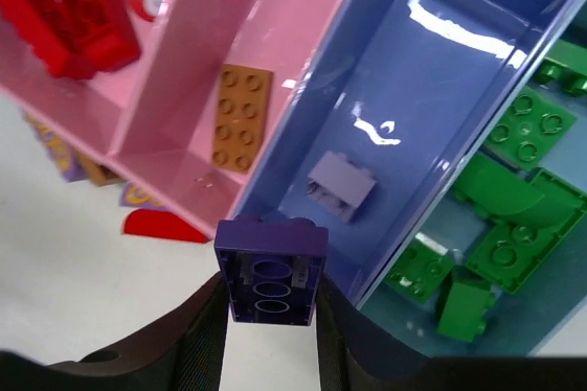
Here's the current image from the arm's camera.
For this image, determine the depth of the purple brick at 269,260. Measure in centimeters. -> 11.9 centimeters.
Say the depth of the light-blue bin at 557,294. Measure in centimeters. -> 18.5 centimeters.
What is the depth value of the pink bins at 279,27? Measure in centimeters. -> 24.1 centimeters.
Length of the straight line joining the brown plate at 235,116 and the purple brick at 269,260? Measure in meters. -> 0.159 meters.
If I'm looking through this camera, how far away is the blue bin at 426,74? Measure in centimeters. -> 22.3 centimeters.
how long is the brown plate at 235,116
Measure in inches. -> 2.5 inches.
